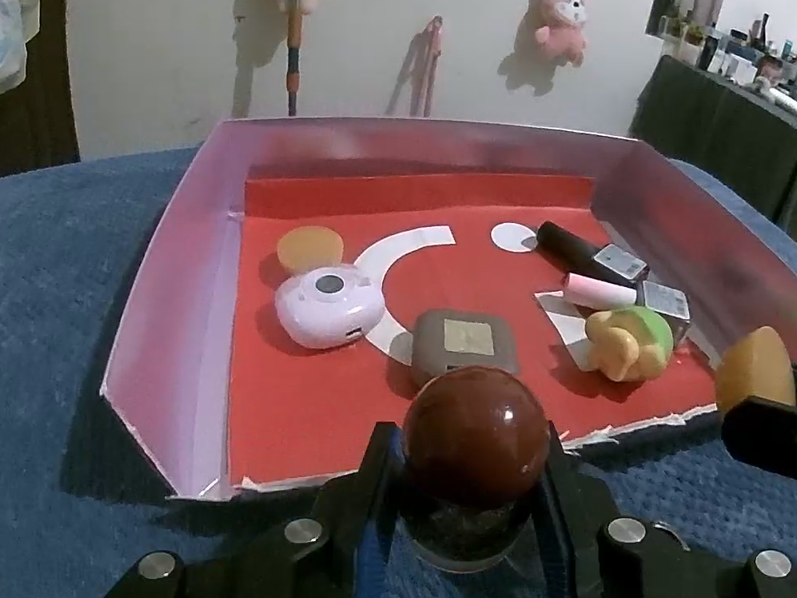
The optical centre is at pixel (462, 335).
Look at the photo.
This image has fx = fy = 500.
Operator: I need the 3D location of the brown glossy ball in the camera's coordinate frame (x right, y down, z forward). What is it in cm?
Robot: (0.3, 2.0, 7.8)
Operator: I need the 3D location of the tan disc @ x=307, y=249 in the camera's coordinate frame (x right, y down, z forward). What is it in cm?
Robot: (-8.4, -3.4, 26.0)
